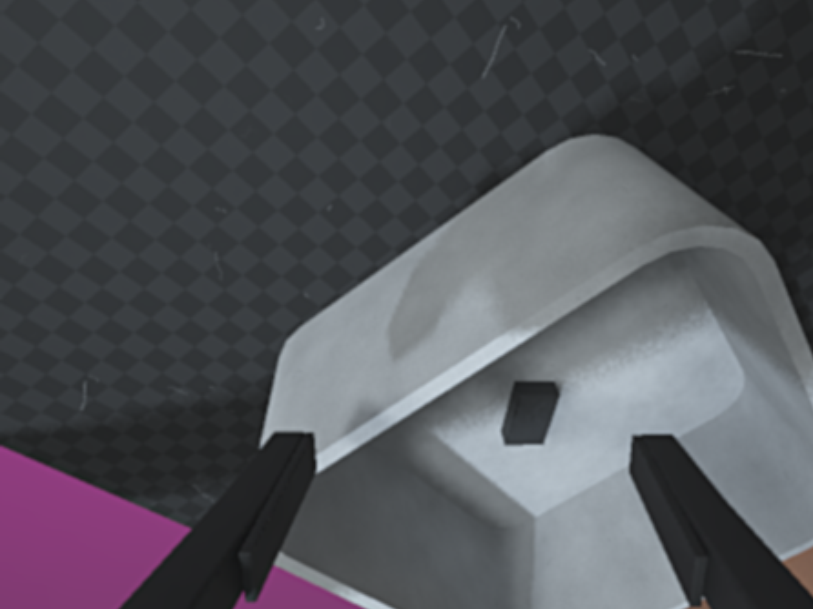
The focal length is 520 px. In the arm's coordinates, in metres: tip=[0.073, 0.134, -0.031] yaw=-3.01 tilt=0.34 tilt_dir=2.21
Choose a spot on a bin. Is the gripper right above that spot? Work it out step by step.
Bin: at (615, 378)
Where the gripper would land: (457, 379)
Error right in the image ≈ 0.093 m
Error up in the image ≈ -0.085 m
Image right, in the arm's axes = (cos(yaw), sin(yaw)) = (cos(-3.01), sin(-3.01)) = (-0.991, -0.131)
Image up, in the arm's axes = (-sin(yaw), cos(yaw)) = (0.131, -0.991)
Move = error right · image right + error up · image up = 0.093 · (-0.991, -0.131) + (-0.085) · (0.131, -0.991) = (-0.103, 0.072) m
Target = tip + move = (0.073, 0.134) + (-0.103, 0.072) = (-0.030, 0.206) m
Length of the move = √((-0.103)² + 0.072²) = 0.126 m
Lined up (within 0.02 m)? 0.126 ≥ 0.02, so no
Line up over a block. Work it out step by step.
Block: at (529, 412)
Where the gripper would land: (457, 379)
Error right in the image ≈ 0.044 m
Error up in the image ≈ -0.089 m
Image right, in the arm's axes = (cos(yaw), sin(yaw)) = (cos(-3.01), sin(-3.01)) = (-0.991, -0.131)
Image up, in the arm's axes = (-sin(yaw), cos(yaw)) = (0.131, -0.991)
Move = error right · image right + error up · image up = 0.044 · (-0.991, -0.131) + (-0.089) · (0.131, -0.991) = (-0.055, 0.082) m
Target = tip + move = (0.073, 0.134) + (-0.055, 0.082) = (0.018, 0.216) m
Length of the move = √((-0.055)² + 0.082²) = 0.099 m
Lined up already (within 0.02 m)? 0.099 ≥ 0.02, so no
